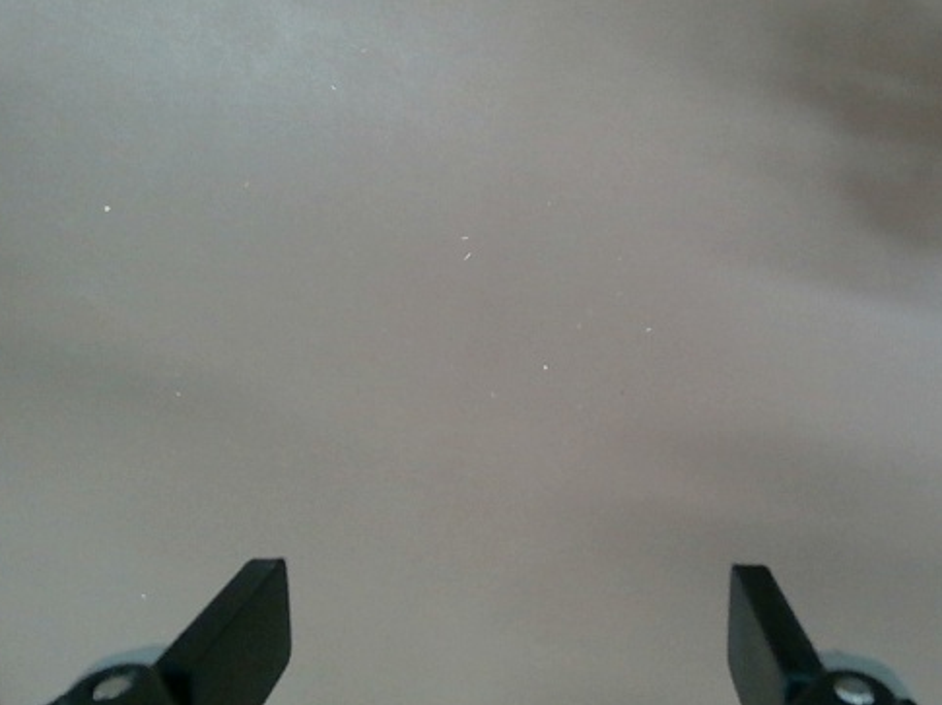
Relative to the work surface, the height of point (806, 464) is 0 centimeters.
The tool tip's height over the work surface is 41 centimeters.
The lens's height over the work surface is 56 centimeters.
